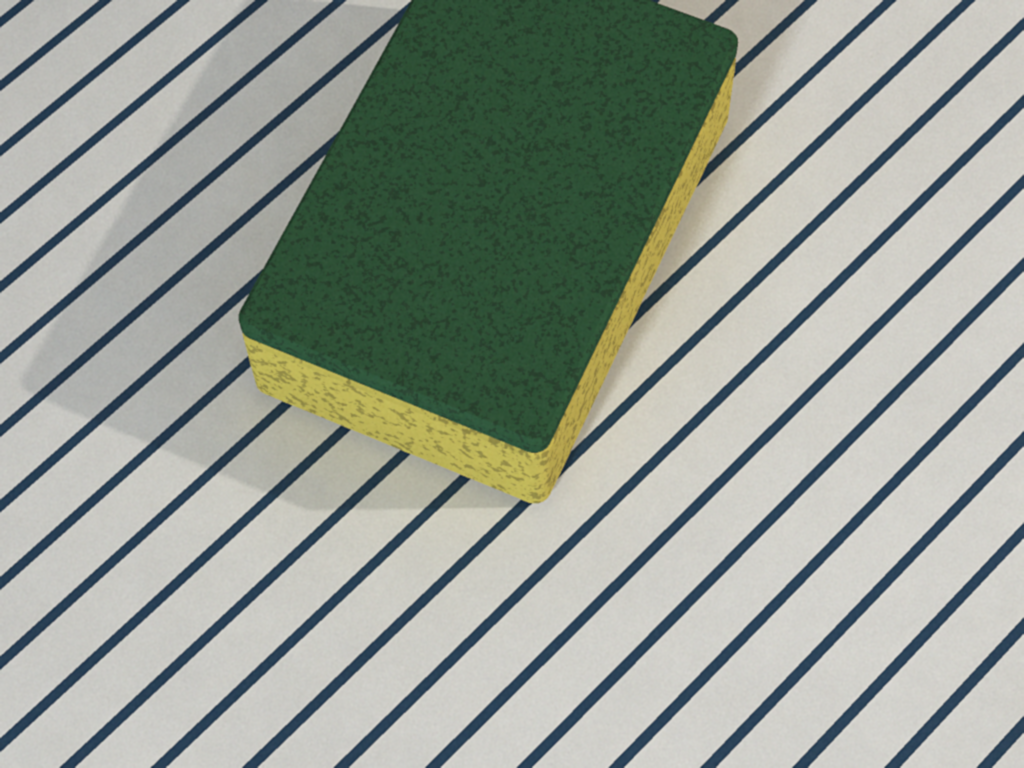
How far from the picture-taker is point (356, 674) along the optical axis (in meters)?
0.489

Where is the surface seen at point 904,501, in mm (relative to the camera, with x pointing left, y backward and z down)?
(-84, -503, 25)

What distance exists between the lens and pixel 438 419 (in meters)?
0.483

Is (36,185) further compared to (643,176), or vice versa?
(36,185)

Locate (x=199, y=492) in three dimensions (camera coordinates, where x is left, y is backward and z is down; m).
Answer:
(0.067, -0.506, 0.023)

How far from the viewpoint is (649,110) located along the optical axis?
50.5cm

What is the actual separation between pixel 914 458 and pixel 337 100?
0.514ft

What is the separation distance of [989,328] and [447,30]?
0.136 metres

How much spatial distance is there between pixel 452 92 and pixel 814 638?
140 mm

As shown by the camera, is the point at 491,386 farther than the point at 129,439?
No

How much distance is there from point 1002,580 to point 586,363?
0.100 m

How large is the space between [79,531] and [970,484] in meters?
0.191

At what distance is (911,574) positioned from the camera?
0.496m

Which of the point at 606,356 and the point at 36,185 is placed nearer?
the point at 606,356

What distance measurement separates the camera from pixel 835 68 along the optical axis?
21.61 inches

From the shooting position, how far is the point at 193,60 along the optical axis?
0.552m

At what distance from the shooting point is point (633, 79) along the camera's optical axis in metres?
0.508

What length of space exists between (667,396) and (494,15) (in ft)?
0.301

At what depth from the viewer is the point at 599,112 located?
505 mm

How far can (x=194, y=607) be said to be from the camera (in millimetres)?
496

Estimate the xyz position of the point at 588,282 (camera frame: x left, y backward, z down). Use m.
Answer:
(-0.016, -0.488, -0.021)
